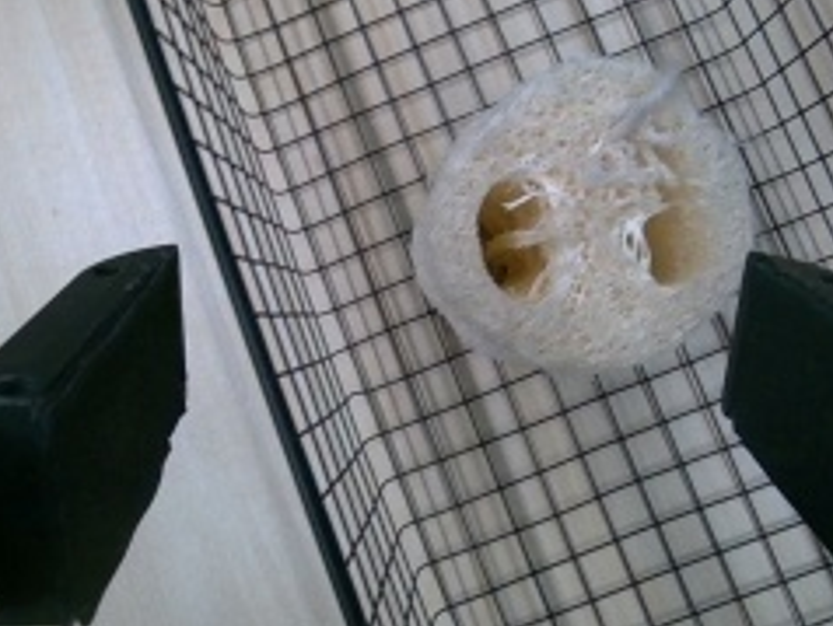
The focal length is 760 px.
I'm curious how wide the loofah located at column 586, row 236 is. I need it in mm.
64 millimeters
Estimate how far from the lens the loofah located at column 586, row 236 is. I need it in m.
0.148 meters
